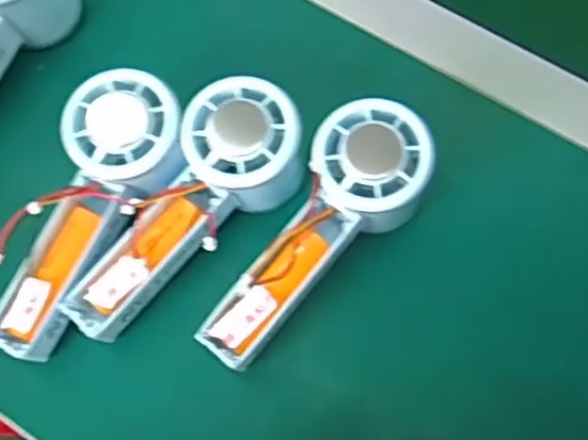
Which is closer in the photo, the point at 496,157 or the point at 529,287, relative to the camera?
the point at 496,157

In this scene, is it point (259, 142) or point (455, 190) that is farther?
point (455, 190)

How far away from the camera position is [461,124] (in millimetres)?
438

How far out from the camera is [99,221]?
36.1cm

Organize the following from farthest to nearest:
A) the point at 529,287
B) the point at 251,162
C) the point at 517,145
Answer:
1. the point at 529,287
2. the point at 517,145
3. the point at 251,162

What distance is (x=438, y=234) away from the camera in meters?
0.463

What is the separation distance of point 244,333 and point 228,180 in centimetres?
7.6

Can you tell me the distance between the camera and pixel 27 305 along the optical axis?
0.350 m

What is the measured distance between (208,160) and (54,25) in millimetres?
156

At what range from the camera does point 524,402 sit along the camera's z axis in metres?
0.516

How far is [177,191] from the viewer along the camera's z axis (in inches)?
14.31

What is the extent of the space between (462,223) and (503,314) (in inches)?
3.38

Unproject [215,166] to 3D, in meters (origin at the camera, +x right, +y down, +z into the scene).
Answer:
(-0.039, -0.026, 0.347)

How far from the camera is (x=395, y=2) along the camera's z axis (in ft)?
1.538

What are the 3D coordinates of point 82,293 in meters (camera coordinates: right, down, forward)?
(-0.105, 0.037, 0.353)

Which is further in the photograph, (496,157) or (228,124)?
(496,157)

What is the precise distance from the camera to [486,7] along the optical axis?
1.262m

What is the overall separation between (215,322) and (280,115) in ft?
0.351

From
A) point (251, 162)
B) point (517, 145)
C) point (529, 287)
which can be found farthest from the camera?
point (529, 287)

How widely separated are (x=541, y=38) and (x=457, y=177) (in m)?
0.970

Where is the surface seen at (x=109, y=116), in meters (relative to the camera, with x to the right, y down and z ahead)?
(-0.092, -0.051, 0.353)

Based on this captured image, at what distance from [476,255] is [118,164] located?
0.250 meters

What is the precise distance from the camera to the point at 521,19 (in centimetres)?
127.9
